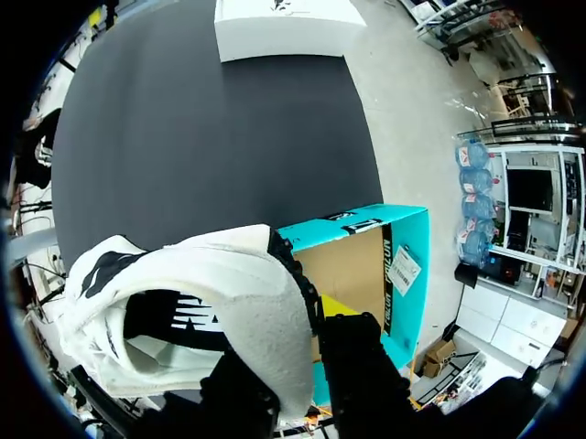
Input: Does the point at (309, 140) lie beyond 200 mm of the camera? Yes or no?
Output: Yes
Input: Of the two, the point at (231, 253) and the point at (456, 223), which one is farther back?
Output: point at (456, 223)
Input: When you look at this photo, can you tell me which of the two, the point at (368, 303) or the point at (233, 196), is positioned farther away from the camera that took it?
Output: point at (368, 303)
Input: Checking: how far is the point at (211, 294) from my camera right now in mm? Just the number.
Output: 63
